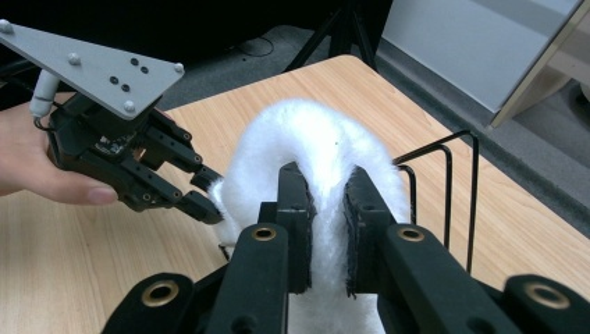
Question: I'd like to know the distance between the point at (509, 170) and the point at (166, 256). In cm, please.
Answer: 131.9 centimeters

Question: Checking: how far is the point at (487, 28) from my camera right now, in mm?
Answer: 1176 millimeters

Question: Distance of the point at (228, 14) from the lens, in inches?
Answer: 57.2 inches

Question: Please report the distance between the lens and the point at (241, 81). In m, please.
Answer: 1.527 meters

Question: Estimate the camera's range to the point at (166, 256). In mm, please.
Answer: 308 millimeters

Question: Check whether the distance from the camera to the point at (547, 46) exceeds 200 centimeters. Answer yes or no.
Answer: No

